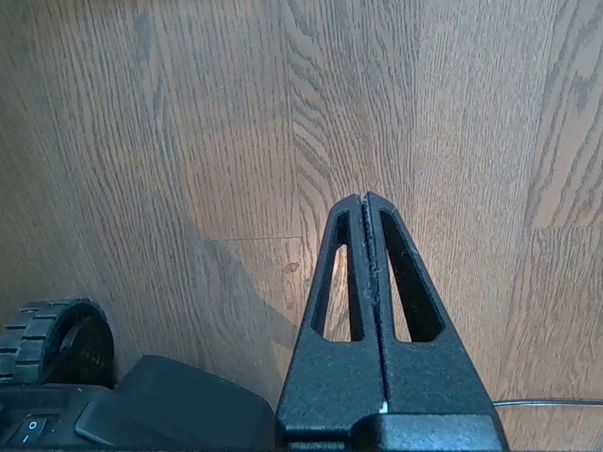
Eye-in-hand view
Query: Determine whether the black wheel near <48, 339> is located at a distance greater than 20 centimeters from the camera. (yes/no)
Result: yes
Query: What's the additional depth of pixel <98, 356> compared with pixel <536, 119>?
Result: about 11.8 centimeters
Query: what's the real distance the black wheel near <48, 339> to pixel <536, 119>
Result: about 54.0 centimeters
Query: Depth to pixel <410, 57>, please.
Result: about 39.5 centimeters
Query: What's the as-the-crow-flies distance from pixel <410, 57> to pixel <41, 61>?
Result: about 36.0 centimeters
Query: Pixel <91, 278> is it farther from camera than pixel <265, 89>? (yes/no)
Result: yes
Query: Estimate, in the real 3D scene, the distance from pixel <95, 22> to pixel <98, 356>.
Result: about 37.1 centimeters
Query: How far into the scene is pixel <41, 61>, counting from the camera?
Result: about 42.9 centimeters
